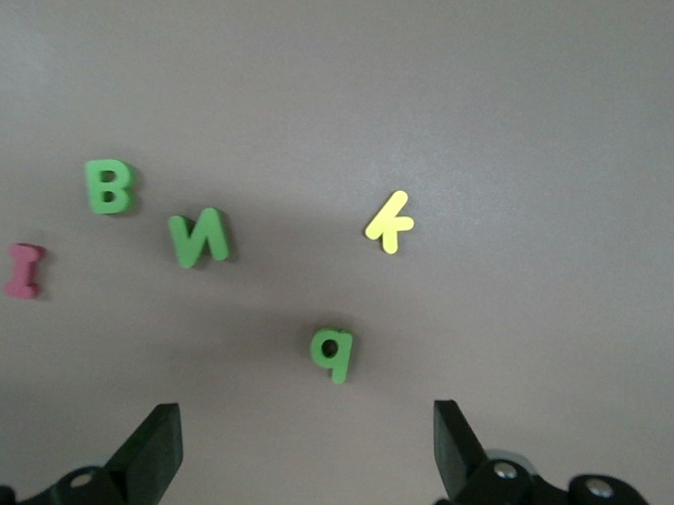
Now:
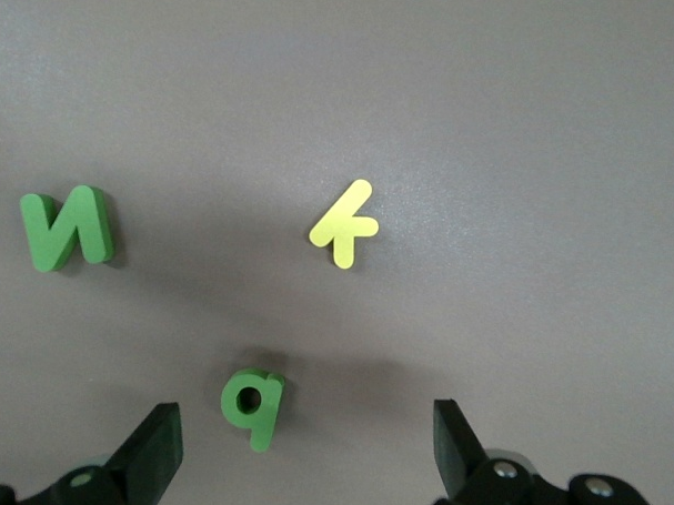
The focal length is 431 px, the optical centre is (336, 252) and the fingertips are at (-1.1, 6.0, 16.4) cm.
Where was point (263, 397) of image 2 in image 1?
[339, 346]
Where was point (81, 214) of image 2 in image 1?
[209, 228]
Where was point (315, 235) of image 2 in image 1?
[369, 232]
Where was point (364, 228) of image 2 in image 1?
[404, 224]
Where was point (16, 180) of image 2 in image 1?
[163, 206]
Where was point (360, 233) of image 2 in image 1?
[401, 228]
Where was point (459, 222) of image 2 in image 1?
[471, 215]
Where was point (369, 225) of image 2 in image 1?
[407, 222]
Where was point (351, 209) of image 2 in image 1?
[393, 211]
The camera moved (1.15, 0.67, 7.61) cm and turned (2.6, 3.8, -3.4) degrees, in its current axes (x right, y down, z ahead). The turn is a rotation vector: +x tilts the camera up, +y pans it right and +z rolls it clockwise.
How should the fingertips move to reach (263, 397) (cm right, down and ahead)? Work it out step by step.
Same point in image 1: (339, 346)
Lens distortion: small
With the camera's turn undone = (339, 346) rotated by (-2.6, -3.8, 3.4) degrees = (304, 366)
Parallax in x = 304 - 263 = 41 px
Pixels from centre = 304 - 336 = -32 px
Depth = (focal length * move right - pixels from centre * move ahead) / parallax = (431 * 1.15 - (-32) * 7.61) / 41 = (495.65 - (-243.52)) / 41 = 739.17 / 41 = 18.0 cm
Right of the camera = (x - centre x) * depth / focal length = (263 - 336) * 18.0 / 431 = -3.0 cm
Down from the camera = (y - centre y) * depth / focal length = (397 - 252) * 18.0 / 431 = 6.1 cm
Offset = (right, down, depth) - fingertips = (-3.0, 6.1, 18.0) - (-1.1, 6.0, 16.4) = (-1.9, 0.1, 1.6) cm
If I closed now, would that point be between the fingertips? no
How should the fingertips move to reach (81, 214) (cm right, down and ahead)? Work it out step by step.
Same point in image 1: (209, 228)
Lens distortion: small
With the camera's turn undone = (209, 228) rotated by (-2.6, -3.8, 3.4) degrees = (179, 239)
Parallax in x = 179 - 81 = 98 px
Pixels from centre = 179 - 336 = -157 px
Depth = (focal length * move right - pixels from centre * move ahead) / parallax = (431 * 1.15 - (-157) * 7.61) / 98 = (495.65 - (-1194.77)) / 98 = 1690.42 / 98 = 17.2 cm
Right of the camera = (x - centre x) * depth / focal length = (81 - 336) * 17.2 / 431 = -10.2 cm
Down from the camera = (y - centre y) * depth / focal length = (214 - 252) * 17.2 / 431 = -1.5 cm
Offset = (right, down, depth) - fingertips = (-10.2, -1.5, 17.2) - (-1.1, 6.0, 16.4) = (-9.1, -7.5, 0.8) cm
If I closed now, would that point be between the fingertips? no
